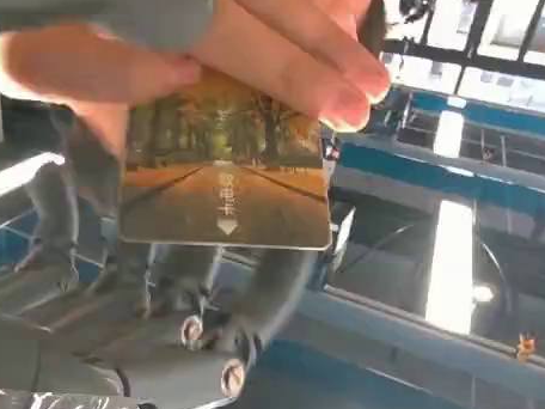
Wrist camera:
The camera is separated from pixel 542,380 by 217 cm.
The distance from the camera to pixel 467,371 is 228 cm.
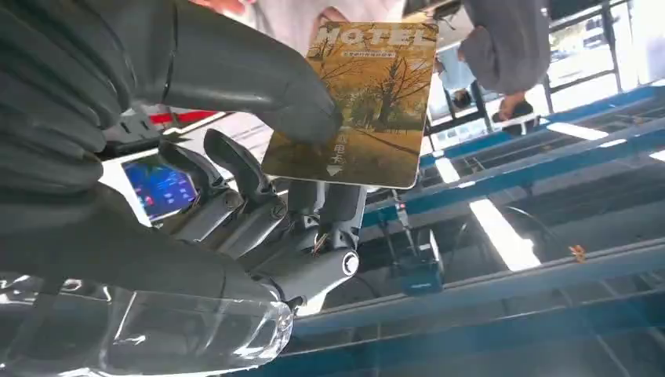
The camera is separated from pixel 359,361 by 219 cm.
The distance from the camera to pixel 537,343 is 193 cm.
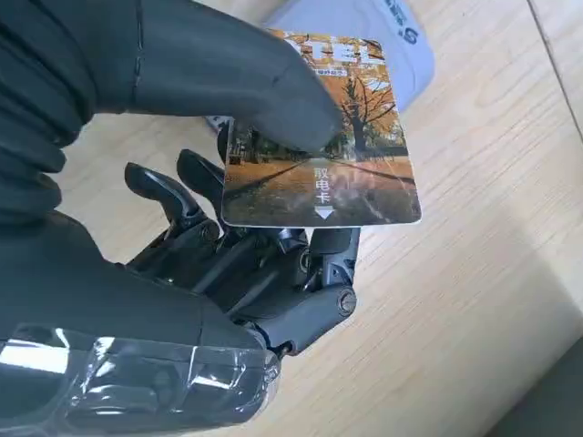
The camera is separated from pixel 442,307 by 30 cm.
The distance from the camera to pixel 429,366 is 31 cm.
